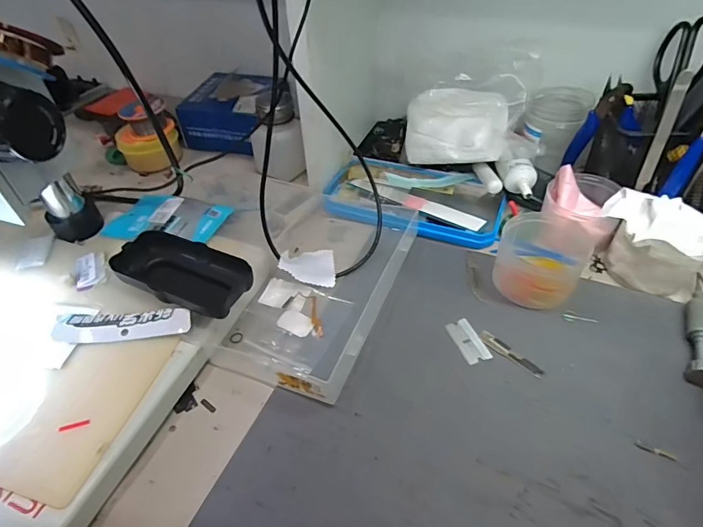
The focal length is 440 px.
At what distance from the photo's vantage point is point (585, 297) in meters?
0.36

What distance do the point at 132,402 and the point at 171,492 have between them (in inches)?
2.47

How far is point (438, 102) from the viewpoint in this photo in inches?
17.53

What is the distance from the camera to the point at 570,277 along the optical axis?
0.35m

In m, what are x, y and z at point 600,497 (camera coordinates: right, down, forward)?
(0.143, 0.135, 0.248)

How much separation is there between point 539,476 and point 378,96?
45.3cm

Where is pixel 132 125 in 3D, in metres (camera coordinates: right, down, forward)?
(-0.253, -0.159, 0.506)

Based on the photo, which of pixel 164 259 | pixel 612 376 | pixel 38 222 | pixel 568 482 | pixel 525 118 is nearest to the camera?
pixel 568 482

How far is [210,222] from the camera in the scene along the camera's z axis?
15.82 inches

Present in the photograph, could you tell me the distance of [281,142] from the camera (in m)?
0.48

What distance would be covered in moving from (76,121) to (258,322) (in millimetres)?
493

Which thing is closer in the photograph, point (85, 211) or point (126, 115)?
point (85, 211)

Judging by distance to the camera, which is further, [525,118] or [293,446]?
[525,118]

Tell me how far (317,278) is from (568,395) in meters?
0.21

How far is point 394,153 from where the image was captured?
52.0 cm

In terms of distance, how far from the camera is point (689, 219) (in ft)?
1.17

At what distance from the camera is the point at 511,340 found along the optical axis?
329 mm

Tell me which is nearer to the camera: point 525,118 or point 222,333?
point 222,333

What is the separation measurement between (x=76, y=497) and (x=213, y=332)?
12.8 cm

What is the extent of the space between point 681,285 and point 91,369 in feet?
1.50

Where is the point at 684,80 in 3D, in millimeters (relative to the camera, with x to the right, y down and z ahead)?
(246, -135, 335)

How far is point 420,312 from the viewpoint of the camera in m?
0.35

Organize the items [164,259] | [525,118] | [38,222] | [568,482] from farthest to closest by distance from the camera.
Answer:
[525,118] > [38,222] > [164,259] > [568,482]
